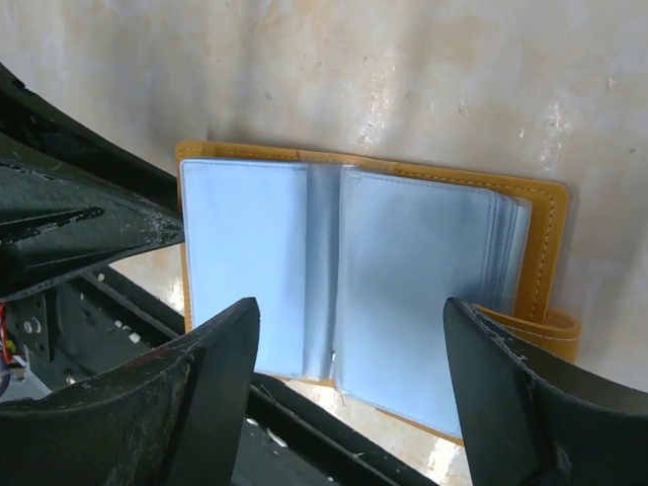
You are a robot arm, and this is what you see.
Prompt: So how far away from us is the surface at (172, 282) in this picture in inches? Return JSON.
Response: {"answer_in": 10.3}

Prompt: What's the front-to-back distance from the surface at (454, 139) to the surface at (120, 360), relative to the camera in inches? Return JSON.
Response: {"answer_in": 6.8}

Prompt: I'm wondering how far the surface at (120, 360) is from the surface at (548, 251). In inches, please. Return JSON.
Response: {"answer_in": 11.5}

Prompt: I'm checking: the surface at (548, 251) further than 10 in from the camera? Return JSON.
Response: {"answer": false}

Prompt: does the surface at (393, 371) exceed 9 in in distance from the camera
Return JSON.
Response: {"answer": false}

